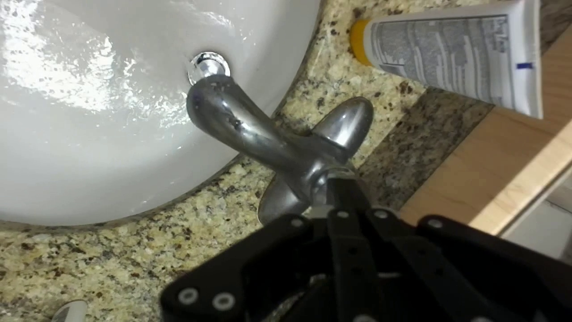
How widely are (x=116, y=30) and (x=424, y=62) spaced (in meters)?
0.228

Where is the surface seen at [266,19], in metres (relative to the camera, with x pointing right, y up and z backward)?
(-0.017, 0.120, -0.275)

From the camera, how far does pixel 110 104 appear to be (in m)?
0.276

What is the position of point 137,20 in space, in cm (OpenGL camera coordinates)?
(-11.7, 11.1, -25.7)

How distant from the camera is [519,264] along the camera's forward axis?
10.1cm

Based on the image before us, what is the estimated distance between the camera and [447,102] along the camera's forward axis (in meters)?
0.285

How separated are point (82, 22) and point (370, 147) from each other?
0.873 feet

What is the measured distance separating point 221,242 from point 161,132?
0.123 m

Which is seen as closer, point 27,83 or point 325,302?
point 325,302

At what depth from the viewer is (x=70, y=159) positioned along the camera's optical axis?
28.4 cm

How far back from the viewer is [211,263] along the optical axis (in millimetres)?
98

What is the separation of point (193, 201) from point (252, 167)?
0.064m

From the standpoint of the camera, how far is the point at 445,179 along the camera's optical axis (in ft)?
0.815

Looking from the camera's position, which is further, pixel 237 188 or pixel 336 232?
pixel 237 188

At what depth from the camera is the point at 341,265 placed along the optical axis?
9.2cm

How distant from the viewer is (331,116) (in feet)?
0.976

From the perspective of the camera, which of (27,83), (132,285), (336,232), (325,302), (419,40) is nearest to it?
(325,302)

